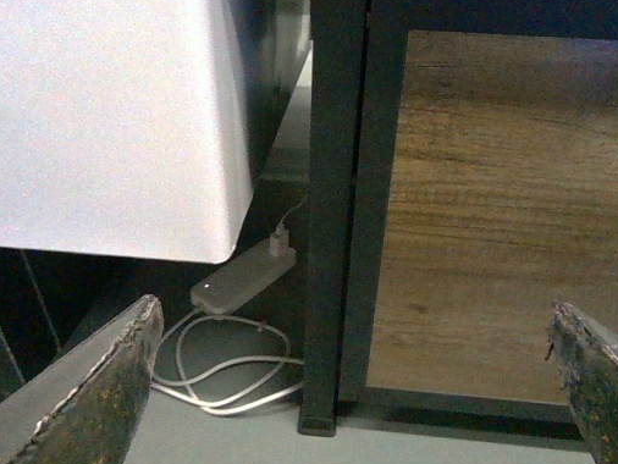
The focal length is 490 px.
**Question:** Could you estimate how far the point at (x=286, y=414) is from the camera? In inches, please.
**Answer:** 27.4 inches or so.

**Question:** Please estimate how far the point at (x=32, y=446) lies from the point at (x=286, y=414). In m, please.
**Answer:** Roughly 0.674 meters.

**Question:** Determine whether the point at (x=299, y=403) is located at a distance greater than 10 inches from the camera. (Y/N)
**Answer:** Y

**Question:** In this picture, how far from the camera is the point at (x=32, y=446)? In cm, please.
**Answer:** It's about 6.4 centimeters away.

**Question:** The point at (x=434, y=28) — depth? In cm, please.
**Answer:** The camera is 33.1 centimeters from the point at (x=434, y=28).

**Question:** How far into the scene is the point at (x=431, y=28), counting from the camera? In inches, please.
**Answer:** 13.1 inches or so.

